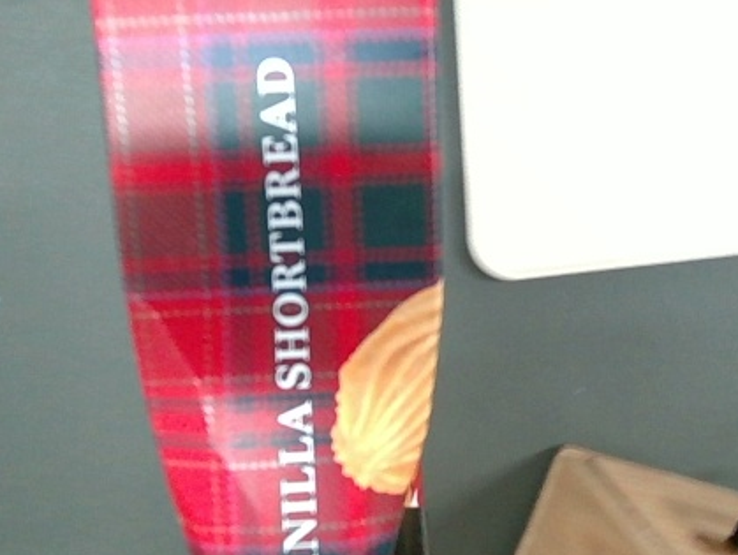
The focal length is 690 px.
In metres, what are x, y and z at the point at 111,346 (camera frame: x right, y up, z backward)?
(-0.185, -0.050, -0.494)

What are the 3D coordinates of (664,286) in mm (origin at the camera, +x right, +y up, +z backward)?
(231, -7, -527)

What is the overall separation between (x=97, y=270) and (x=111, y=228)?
0.032 meters

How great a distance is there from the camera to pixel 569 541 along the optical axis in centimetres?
48.7

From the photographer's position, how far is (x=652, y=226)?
1.682ft

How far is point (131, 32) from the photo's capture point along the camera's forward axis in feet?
0.235

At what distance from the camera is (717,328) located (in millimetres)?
539

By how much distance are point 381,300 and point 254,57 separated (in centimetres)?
3.0

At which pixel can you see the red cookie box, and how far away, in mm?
(279, 326), 78 mm

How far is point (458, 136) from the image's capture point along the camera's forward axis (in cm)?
48.5

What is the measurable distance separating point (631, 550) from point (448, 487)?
0.540 feet

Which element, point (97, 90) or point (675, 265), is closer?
point (97, 90)

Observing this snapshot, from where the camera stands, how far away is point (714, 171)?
50.8cm

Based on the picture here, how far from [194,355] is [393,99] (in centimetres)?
3.6

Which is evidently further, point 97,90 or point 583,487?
point 583,487

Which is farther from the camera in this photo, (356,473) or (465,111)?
(465,111)

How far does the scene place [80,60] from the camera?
1.484ft

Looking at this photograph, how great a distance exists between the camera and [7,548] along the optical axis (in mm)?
520
